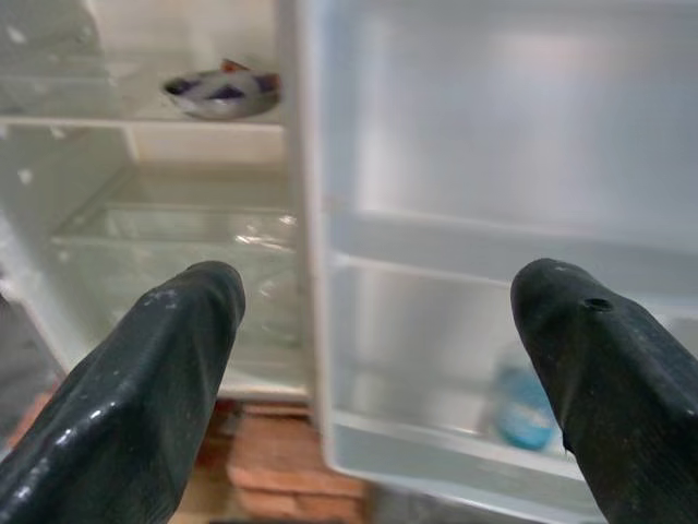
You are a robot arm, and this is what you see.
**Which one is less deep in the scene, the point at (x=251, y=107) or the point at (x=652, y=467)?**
The point at (x=652, y=467) sits closer.

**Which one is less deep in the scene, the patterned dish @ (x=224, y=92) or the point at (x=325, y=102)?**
The point at (x=325, y=102) sits closer.

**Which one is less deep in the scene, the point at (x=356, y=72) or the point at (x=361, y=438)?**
The point at (x=356, y=72) sits closer.

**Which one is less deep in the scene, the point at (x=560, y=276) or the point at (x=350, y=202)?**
The point at (x=560, y=276) sits closer.

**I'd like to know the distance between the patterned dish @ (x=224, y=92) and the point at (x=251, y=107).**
About 3.8 centimeters.

